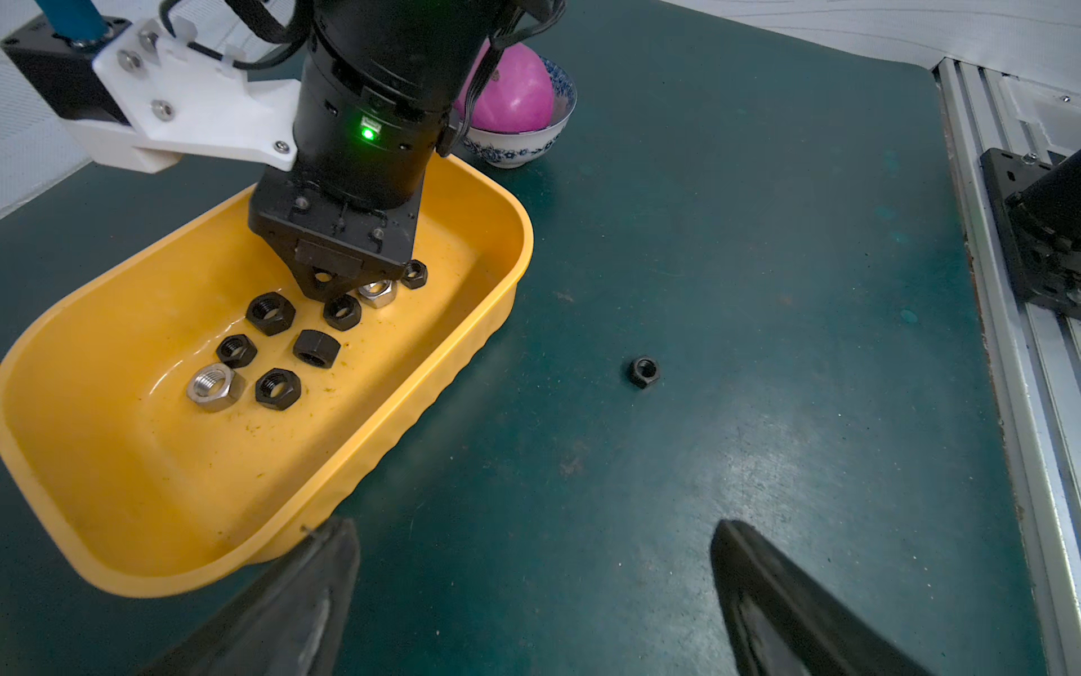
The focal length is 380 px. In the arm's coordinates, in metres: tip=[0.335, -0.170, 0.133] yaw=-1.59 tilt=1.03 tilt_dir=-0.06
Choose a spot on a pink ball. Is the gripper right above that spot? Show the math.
Pink ball: pixel (513, 99)
Where the gripper would land: (521, 562)
Error right in the picture: about -0.011 m
Error up in the picture: about 0.274 m
Picture right, in the arm's axes = (cos(yaw), sin(yaw)) = (cos(-1.59), sin(-1.59)) = (-0.019, -1.000)
Picture up, in the arm's axes = (-sin(yaw), cos(yaw)) = (1.000, -0.019)
Move = error right * picture right + error up * picture up = -0.011 * (-0.019, -1.000) + 0.274 * (1.000, -0.019) = (0.274, 0.006) m
New position = tip + move = (0.335, -0.170) + (0.274, 0.006) = (0.609, -0.164) m
Length of the move = sqrt(0.274^2 + 0.006^2) = 0.274 m
Lined up (within 0.02 m)? 0.274 >= 0.02, so no
